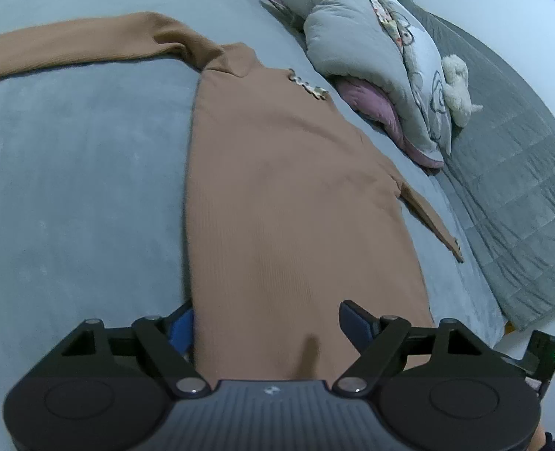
[INFO] larger camera distance the spot at (426, 187) or the spot at (376, 256): spot at (426, 187)
[INFO] range to the spot at (352, 141) (cm): 44.4
[INFO] measured depth of the spot at (140, 249) (cm): 13.7
[INFO] sensor-to-spot at (440, 108) distance (cm): 68.2
[INFO] the spot at (385, 310) z distance from camera (cm): 25.0
